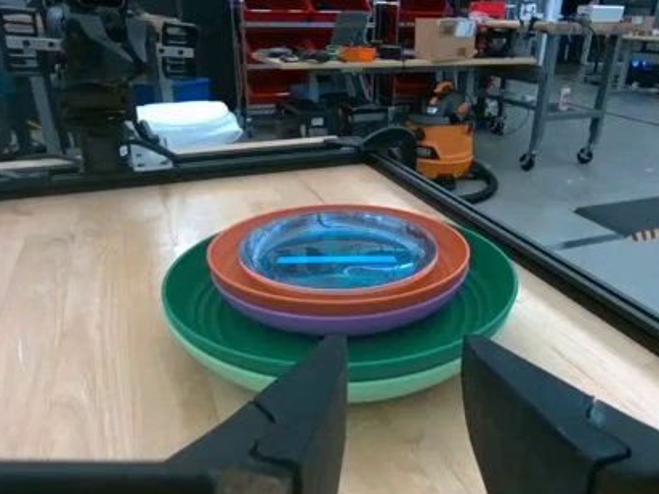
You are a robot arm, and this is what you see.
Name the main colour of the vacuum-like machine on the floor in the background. Orange
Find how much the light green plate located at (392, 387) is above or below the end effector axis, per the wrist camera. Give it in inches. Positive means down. 4.3
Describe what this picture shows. A stack of colourful round plates with a shiny, see-through blue dish on top sits on a light wooden table in front of dark gripper fingers, with a workshop in the background.
